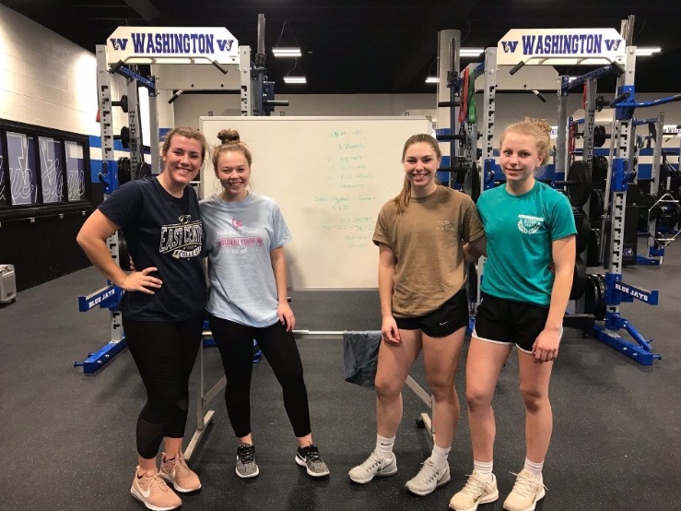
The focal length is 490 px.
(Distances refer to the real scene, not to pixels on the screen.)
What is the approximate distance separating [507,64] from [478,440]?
2.83 meters

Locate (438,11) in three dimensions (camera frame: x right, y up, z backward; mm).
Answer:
(1440, 3592, -7202)

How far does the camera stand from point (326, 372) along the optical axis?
3303 mm

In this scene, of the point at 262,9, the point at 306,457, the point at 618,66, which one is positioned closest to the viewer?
the point at 306,457

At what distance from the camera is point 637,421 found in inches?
102

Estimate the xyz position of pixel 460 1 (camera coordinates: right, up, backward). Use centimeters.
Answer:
(161, 340, -655)

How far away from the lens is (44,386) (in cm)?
304

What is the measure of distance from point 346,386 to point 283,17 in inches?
269

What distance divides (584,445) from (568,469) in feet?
0.84

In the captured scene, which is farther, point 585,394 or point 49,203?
point 49,203

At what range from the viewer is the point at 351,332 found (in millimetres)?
2094

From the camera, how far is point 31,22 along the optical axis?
587 centimetres

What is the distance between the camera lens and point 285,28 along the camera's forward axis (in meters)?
8.55

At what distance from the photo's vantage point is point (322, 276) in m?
2.55

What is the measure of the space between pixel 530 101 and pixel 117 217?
40.7 feet

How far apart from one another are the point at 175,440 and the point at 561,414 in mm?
2004

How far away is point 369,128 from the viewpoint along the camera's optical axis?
246cm

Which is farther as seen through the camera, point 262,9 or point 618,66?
point 262,9

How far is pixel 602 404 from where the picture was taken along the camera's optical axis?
2.79 m

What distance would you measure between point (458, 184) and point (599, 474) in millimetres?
2696

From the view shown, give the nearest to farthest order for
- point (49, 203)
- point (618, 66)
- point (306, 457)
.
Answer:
point (306, 457) → point (618, 66) → point (49, 203)

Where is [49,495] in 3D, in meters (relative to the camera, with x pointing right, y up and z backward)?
(-1.18, -0.97, -1.97)

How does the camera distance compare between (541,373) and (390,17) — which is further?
(390,17)
